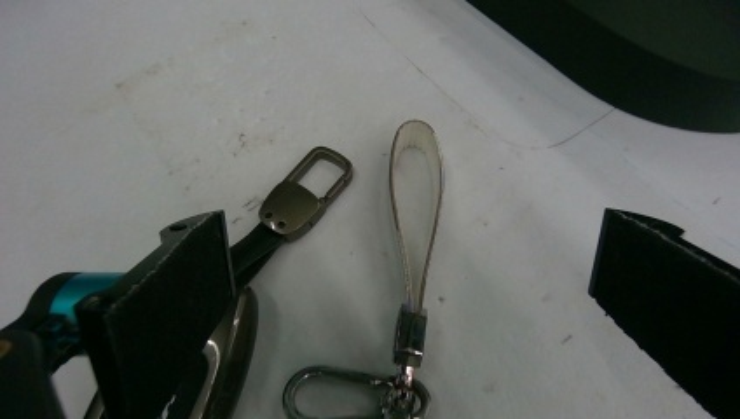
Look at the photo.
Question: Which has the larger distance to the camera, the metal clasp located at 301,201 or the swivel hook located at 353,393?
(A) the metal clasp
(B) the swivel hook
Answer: (A)

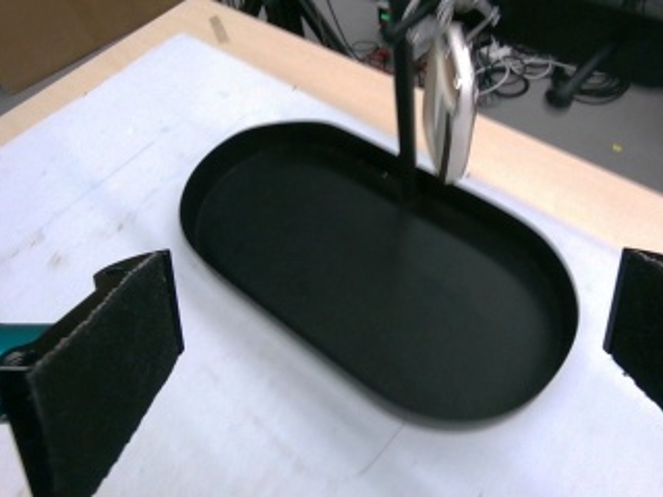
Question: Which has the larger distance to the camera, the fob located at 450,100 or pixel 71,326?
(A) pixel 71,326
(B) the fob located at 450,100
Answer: (B)

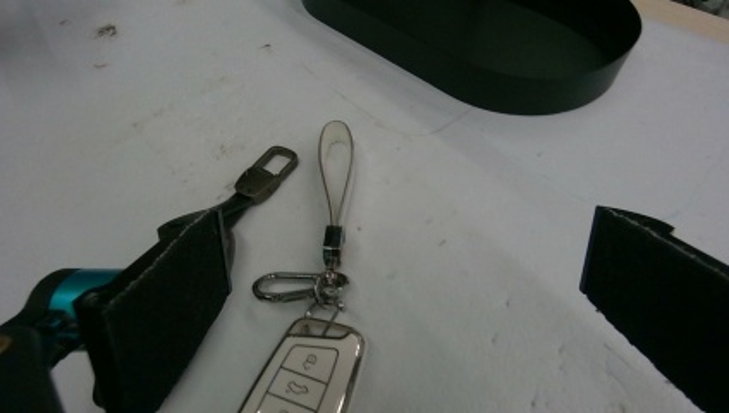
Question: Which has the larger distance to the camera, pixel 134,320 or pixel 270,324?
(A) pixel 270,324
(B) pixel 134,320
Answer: (A)

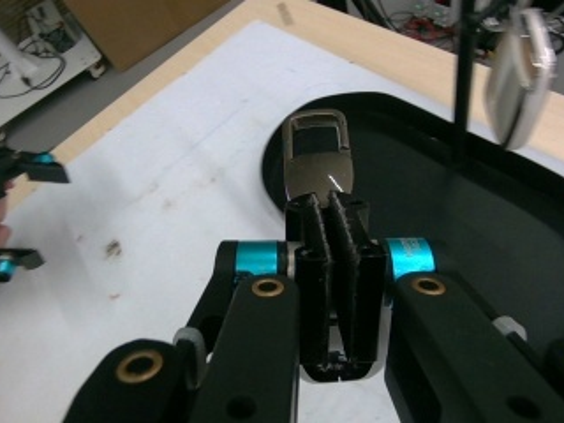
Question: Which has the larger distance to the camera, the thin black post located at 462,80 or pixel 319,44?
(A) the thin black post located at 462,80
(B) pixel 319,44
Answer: (B)

